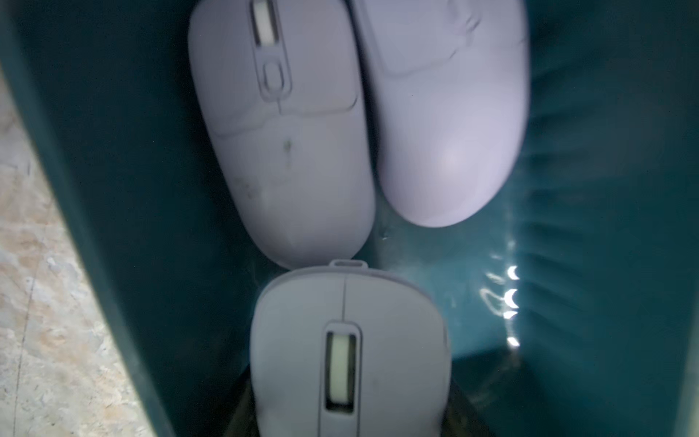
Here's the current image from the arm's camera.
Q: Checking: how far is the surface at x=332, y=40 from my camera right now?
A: around 77 millimeters
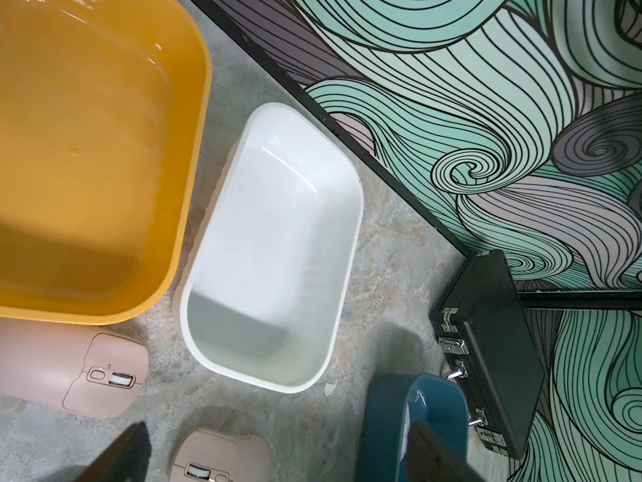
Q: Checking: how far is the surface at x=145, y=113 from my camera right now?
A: around 269 millimeters
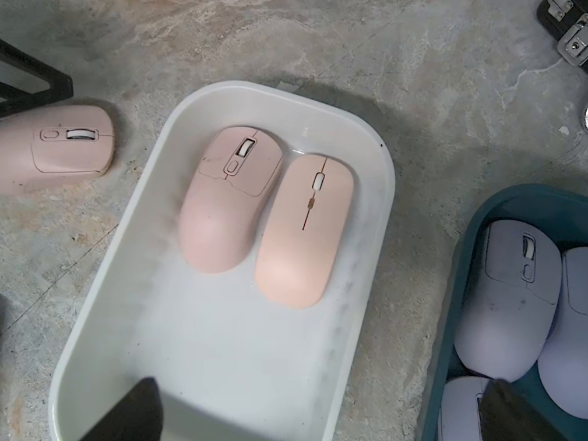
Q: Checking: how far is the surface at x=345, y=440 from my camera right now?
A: around 292 millimeters
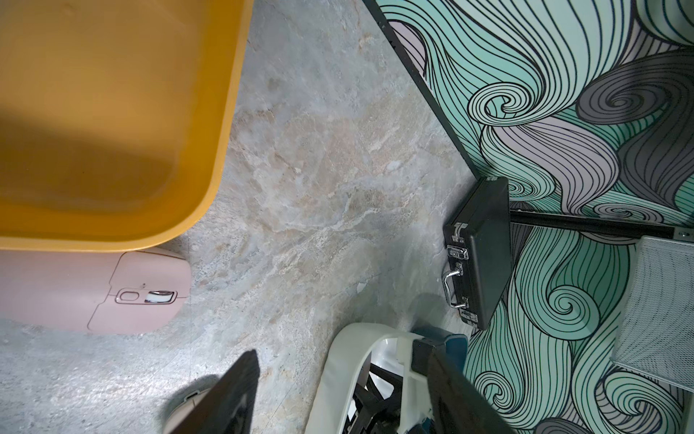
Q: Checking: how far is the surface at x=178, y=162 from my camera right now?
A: around 188 millimeters
